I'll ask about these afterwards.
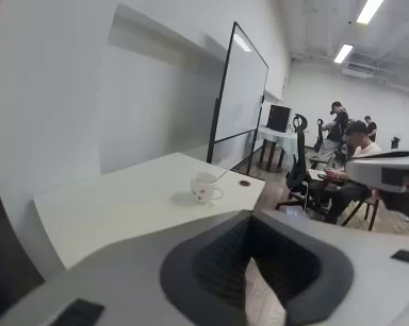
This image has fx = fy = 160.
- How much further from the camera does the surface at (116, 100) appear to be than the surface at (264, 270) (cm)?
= 70.3
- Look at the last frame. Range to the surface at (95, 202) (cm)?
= 55.9
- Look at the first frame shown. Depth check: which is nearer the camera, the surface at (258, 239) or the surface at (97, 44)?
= surface at (258, 239)
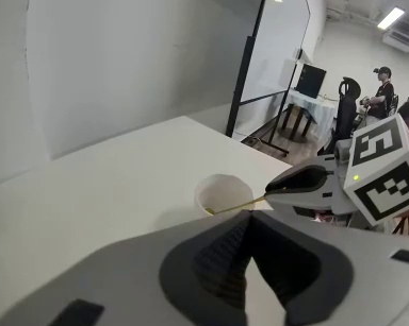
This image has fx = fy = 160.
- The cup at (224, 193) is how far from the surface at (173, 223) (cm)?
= 11.2
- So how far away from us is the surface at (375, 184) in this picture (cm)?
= 8.6
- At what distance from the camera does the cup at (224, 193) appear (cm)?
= 30.7
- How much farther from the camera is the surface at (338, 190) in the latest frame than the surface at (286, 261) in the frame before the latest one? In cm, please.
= 6.6
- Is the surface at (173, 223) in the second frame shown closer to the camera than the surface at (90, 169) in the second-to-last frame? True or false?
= true
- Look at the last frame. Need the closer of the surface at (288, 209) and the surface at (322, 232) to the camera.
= surface at (322, 232)
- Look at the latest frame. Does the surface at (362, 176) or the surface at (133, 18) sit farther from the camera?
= surface at (133, 18)
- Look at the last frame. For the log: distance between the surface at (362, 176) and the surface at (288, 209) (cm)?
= 10.6
